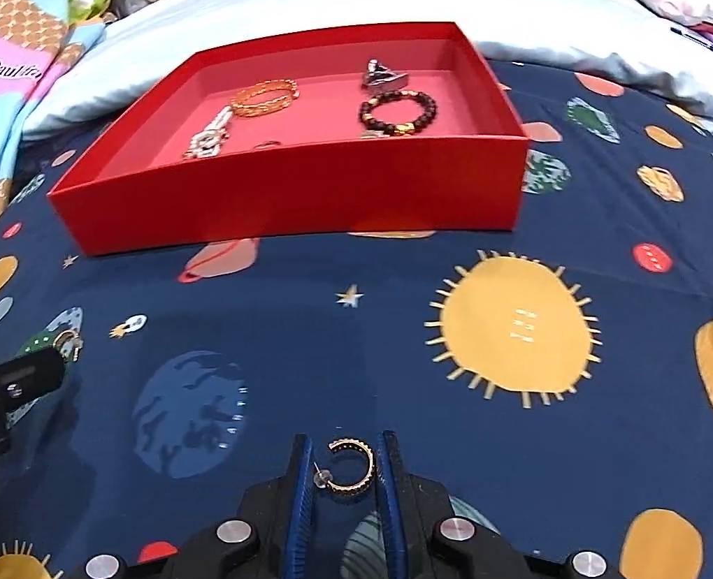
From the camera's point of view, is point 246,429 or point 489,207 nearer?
point 246,429

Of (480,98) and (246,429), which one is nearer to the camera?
(246,429)

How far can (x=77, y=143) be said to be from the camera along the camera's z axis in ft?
1.278

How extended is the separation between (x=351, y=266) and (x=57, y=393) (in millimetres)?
151

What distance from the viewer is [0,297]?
221 mm

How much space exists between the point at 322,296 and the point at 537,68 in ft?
1.034

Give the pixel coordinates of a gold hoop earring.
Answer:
(349, 467)

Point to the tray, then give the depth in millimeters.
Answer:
[289,202], 195 millimeters

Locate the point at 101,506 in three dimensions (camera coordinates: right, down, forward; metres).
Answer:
(-0.096, 0.079, 0.127)

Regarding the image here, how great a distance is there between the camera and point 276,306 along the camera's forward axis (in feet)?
0.597

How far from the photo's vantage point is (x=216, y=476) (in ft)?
0.439

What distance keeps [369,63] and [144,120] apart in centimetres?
19.9

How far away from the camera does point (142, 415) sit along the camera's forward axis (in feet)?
0.501

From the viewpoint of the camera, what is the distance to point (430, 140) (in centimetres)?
16.6

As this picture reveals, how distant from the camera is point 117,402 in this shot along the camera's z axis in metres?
0.158

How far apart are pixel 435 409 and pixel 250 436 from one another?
6.6cm

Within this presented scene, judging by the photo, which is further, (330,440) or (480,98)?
(480,98)

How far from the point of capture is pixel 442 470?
0.128m

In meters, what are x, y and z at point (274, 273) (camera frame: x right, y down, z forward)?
(-0.037, -0.008, 0.195)
